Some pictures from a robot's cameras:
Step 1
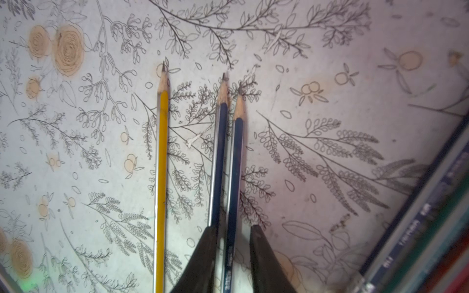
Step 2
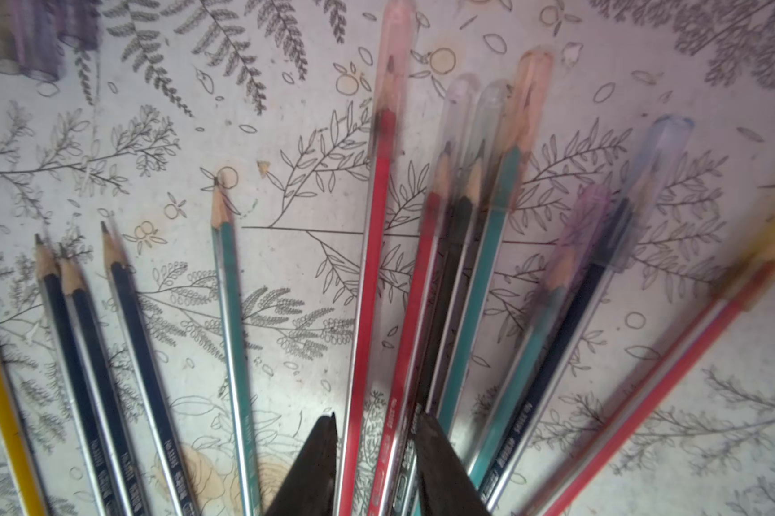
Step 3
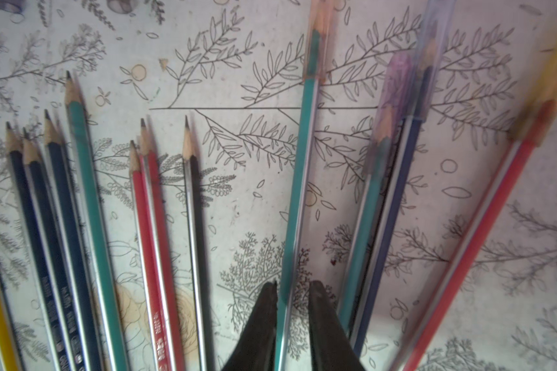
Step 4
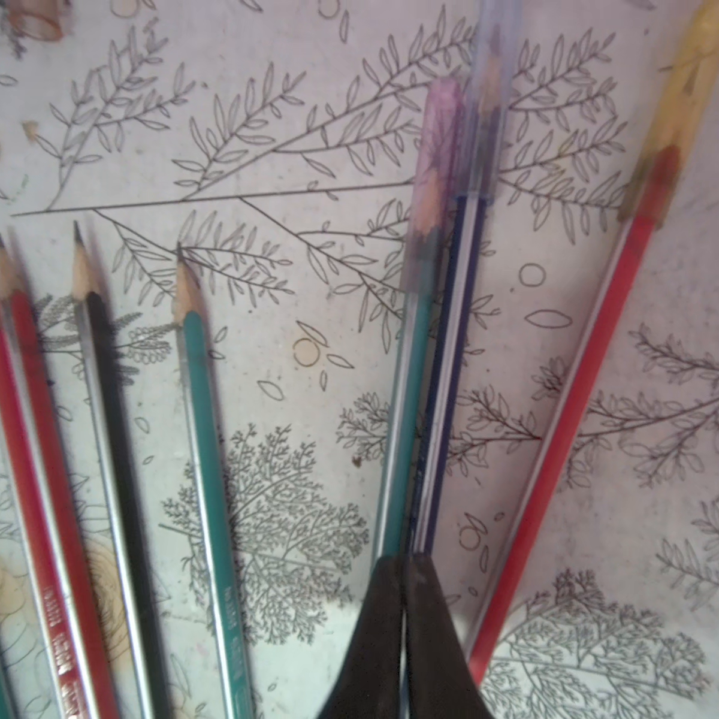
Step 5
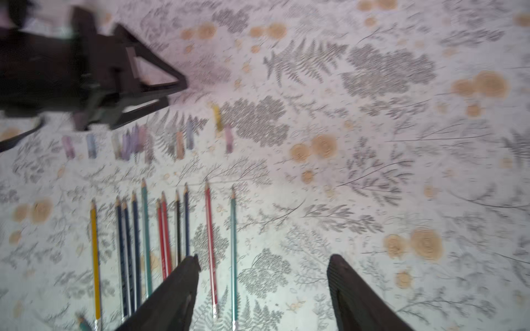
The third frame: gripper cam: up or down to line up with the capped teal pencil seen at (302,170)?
Up
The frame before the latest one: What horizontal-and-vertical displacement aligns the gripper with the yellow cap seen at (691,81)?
Right 3 inches, then up 4 inches
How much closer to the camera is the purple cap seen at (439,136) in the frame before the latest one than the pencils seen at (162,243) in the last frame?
7 inches
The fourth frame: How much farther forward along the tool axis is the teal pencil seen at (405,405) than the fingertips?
1 inch
